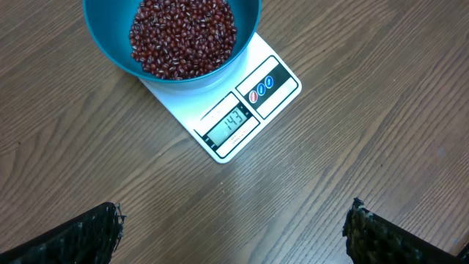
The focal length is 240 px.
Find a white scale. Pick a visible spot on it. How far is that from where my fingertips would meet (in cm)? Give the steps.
Where the fingertips would meet: pixel (233, 217), depth: about 9.5 cm
White scale: pixel (223, 105), depth: about 29.8 cm
Ahead = object depth - fingertip depth = 29.8 - 9.5 = 20.3 cm
Right of the fingertips: about -1.4 cm
Down from the fingertips: about -6.7 cm
Total distance = sqrt(ahead^2 + right^2 + down^2) = sqrt(20.3^2 + (-1.4)^2 + (-6.7)^2) = 21.4 cm
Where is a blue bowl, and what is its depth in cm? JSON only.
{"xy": [110, 14], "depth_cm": 24.8}
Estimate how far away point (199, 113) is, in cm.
29.4
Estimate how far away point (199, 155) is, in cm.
31.0
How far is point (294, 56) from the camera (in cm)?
33.4
